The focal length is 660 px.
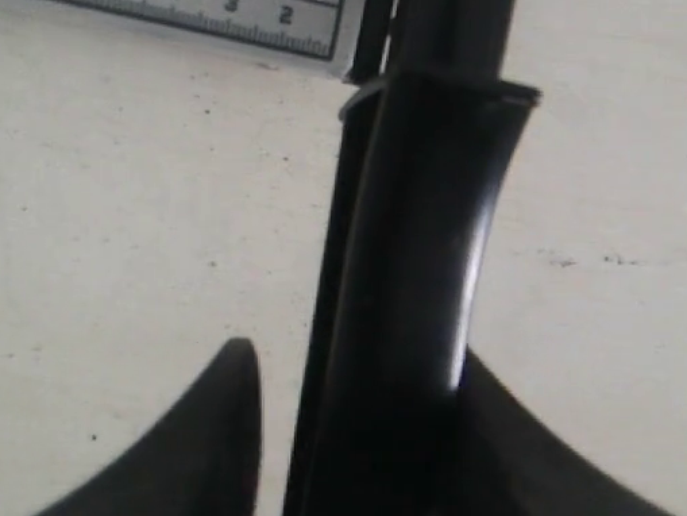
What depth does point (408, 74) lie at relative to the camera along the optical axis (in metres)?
0.086

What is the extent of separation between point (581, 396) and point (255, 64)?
12.6 centimetres

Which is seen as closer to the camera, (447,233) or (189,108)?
(447,233)

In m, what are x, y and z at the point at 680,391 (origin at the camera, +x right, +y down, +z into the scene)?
(0.096, 0.037, 0.194)

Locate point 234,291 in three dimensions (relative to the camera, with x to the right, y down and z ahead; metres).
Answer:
(-0.028, 0.008, 0.171)

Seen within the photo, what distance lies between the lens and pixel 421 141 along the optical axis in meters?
0.086

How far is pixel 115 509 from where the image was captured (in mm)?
70

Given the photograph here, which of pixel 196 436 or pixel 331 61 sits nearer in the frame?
pixel 196 436

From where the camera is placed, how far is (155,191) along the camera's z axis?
0.162 m

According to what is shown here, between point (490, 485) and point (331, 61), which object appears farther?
point (331, 61)

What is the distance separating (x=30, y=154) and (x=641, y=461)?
0.185 metres

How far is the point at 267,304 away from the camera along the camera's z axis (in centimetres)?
17.3

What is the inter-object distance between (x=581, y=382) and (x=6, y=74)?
167 millimetres

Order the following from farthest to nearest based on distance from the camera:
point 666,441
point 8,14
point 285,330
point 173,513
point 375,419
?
1. point 666,441
2. point 285,330
3. point 8,14
4. point 375,419
5. point 173,513

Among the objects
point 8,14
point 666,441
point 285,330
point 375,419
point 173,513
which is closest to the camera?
point 173,513

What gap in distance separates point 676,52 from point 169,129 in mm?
129

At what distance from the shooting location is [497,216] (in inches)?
6.86

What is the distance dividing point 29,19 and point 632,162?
0.152m

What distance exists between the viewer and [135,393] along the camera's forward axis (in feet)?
0.575

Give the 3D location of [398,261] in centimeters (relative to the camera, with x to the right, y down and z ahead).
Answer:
(0.7, 0.0, 8.8)

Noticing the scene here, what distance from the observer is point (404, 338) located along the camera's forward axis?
8.7 cm

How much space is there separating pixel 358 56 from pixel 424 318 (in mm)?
57

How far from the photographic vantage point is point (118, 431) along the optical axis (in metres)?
0.178
